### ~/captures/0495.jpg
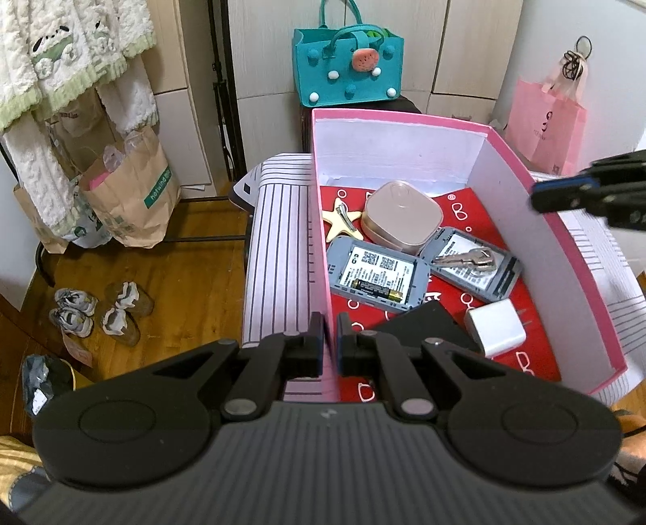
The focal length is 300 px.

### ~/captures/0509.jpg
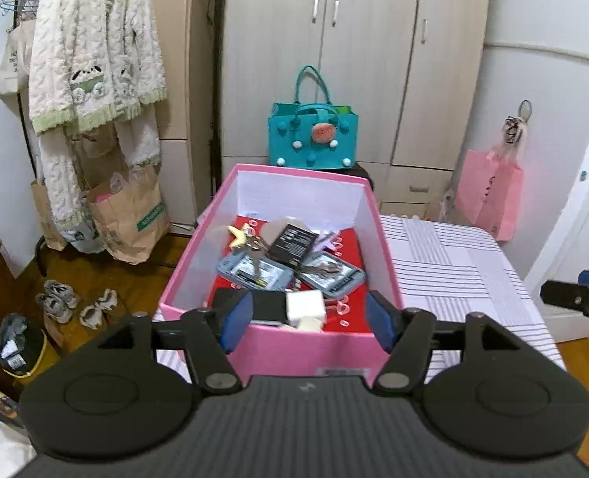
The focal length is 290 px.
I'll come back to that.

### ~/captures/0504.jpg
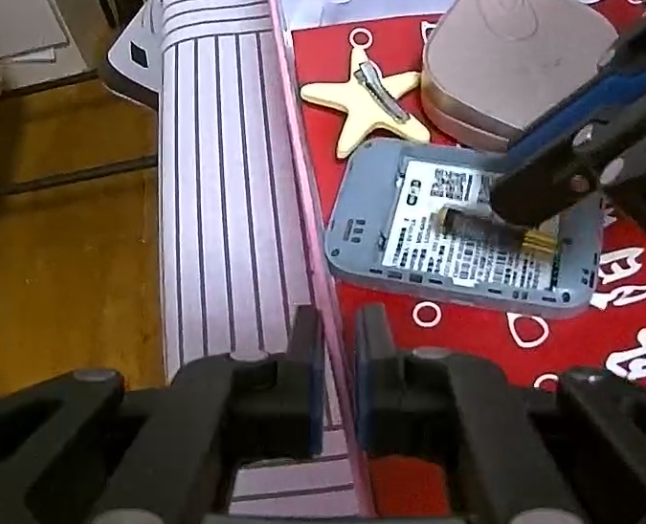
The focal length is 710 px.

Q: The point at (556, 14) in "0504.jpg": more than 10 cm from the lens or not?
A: yes
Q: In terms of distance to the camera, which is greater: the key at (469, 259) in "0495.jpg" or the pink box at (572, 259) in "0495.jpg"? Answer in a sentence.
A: As for the key at (469, 259) in "0495.jpg" and the pink box at (572, 259) in "0495.jpg", the farther away is the key.
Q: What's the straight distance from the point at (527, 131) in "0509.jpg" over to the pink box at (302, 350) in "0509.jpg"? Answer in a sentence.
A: The vector from the point at (527, 131) in "0509.jpg" to the pink box at (302, 350) in "0509.jpg" has a length of 106.7 cm.
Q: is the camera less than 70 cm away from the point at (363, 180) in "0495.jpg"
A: yes
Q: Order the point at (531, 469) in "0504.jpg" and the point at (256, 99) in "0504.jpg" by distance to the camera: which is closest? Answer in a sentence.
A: Of the point at (531, 469) in "0504.jpg" and the point at (256, 99) in "0504.jpg", the one in front from the camera's view is the point at (531, 469) in "0504.jpg".
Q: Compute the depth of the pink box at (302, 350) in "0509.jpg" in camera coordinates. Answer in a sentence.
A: From the lens, the pink box at (302, 350) in "0509.jpg" is about 23.0 cm away.
